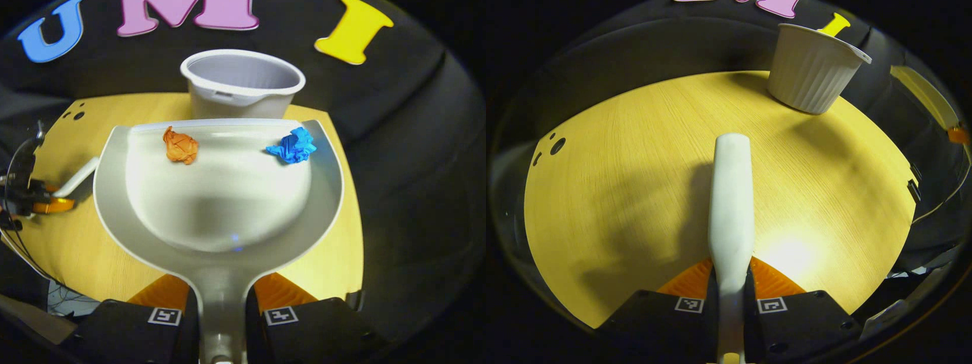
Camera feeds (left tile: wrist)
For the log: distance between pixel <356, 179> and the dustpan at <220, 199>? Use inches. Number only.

21.7

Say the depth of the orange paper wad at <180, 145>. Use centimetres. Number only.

17.0

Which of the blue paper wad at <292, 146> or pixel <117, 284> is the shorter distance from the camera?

blue paper wad at <292, 146>

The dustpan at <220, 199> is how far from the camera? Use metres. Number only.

0.167

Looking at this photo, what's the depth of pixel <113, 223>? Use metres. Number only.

0.114

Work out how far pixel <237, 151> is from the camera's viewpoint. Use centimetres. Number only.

18.1

